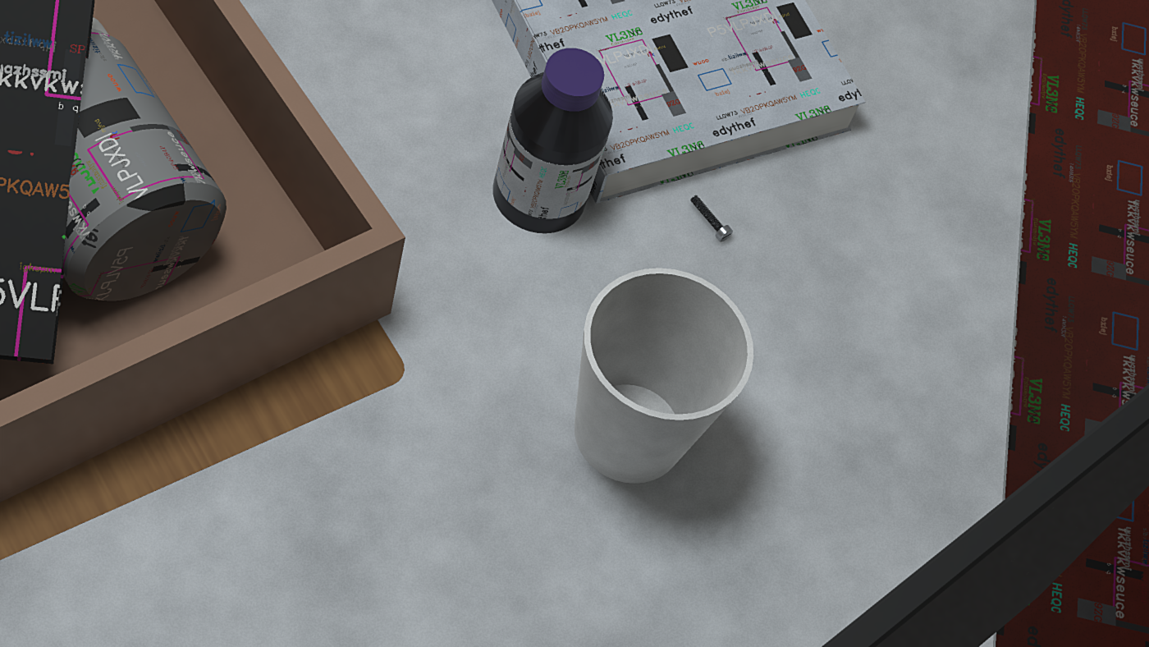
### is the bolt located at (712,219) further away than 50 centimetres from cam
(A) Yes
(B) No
A

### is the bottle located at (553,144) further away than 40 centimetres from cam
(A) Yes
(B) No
A

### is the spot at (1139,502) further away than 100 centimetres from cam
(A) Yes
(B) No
A

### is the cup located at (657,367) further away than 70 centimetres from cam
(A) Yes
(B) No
A

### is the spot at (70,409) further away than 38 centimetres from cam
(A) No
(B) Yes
B

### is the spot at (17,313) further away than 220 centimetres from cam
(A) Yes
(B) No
B

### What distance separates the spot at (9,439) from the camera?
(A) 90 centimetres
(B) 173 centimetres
A

